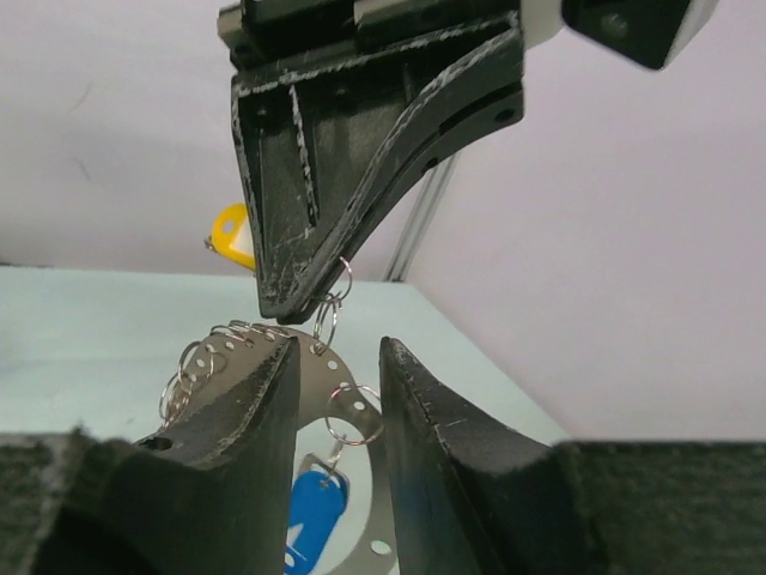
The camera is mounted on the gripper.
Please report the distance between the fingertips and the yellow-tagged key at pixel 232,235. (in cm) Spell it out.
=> seven centimetres
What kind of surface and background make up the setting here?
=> There is a plain pale bluish-green surface with whitish walls behind it.
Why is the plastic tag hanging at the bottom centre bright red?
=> The tag at the bottom centre is actually blue, not red.
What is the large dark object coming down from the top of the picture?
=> A black robot gripper
